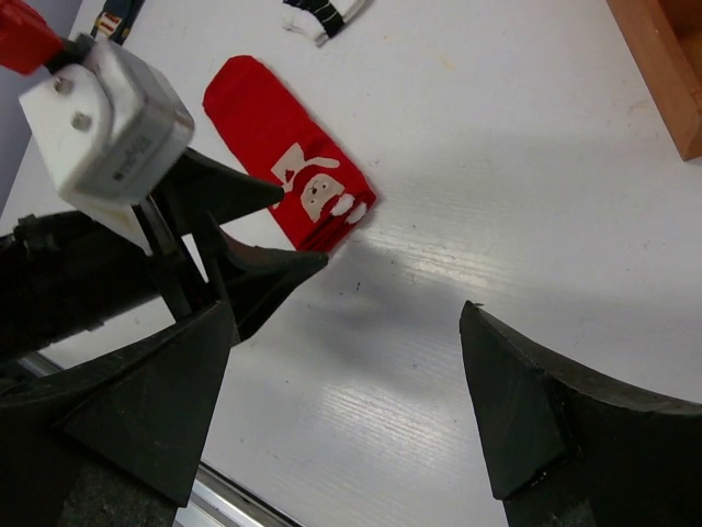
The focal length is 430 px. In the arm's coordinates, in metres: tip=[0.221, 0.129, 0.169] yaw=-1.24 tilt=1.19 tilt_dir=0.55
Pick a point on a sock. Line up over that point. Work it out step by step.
Sock: at (267, 129)
Where the gripper would land: (472, 343)
Gap right in the picture ≈ -0.178 m
Gap up in the picture ≈ 0.205 m
Picture right, in the arm's axes = (cos(yaw), sin(yaw)) = (cos(-1.24), sin(-1.24)) = (0.325, -0.946)
Picture up, in the arm's axes = (-sin(yaw), cos(yaw)) = (0.946, 0.325)
Move = gap right * picture right + gap up * picture up = -0.178 * (0.325, -0.946) + 0.205 * (0.946, 0.325) = (0.136, 0.235) m
Goal = tip + move = (0.221, 0.129) + (0.136, 0.235) = (0.357, 0.364) m
Distance to move = sqrt(0.136^2 + 0.235^2) = 0.272 m
Already lined up (within 0.02 m)? 0.272 >= 0.02, so no
